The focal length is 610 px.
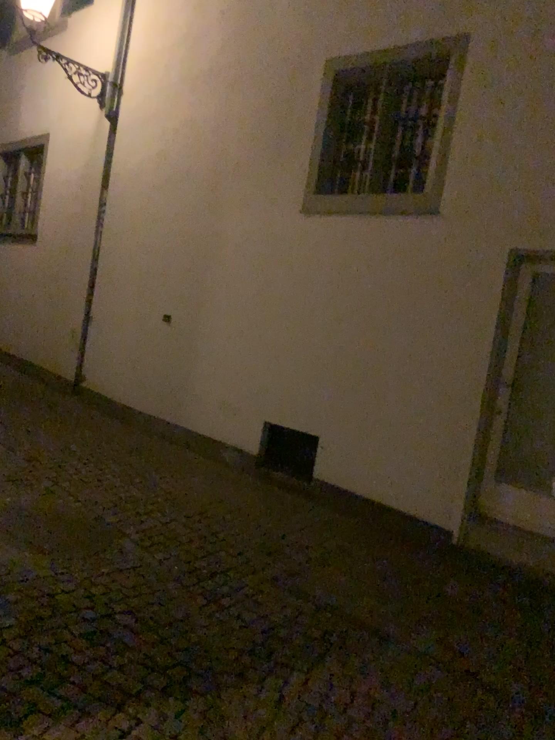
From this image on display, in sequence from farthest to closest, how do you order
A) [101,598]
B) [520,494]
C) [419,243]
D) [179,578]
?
[419,243]
[520,494]
[179,578]
[101,598]

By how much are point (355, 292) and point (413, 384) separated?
0.88 meters

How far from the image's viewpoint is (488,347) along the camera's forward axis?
14.0 feet

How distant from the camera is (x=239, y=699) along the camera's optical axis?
2500 mm

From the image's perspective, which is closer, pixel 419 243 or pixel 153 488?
pixel 419 243

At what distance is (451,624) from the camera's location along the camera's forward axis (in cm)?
334

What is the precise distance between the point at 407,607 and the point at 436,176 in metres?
2.95

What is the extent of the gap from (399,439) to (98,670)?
271 cm

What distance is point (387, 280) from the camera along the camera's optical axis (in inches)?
185

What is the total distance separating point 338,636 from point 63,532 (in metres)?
1.82

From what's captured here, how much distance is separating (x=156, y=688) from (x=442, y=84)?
436 cm

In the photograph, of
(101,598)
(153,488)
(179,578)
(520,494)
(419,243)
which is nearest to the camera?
(101,598)

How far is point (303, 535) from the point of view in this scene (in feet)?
14.1

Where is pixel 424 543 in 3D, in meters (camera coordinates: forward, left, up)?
(4.33, -1.05, -1.28)

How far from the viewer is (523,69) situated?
414 cm

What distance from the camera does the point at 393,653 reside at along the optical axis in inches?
118

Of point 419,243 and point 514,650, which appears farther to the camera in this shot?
point 419,243

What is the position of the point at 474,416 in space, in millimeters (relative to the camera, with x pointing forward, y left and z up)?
(4301, -1383, -380)

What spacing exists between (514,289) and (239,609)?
2722mm

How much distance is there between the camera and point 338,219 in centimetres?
495

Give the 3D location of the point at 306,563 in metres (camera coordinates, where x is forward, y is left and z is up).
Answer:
(3.86, -0.19, -1.27)

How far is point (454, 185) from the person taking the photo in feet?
14.5

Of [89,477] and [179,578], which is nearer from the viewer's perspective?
[179,578]
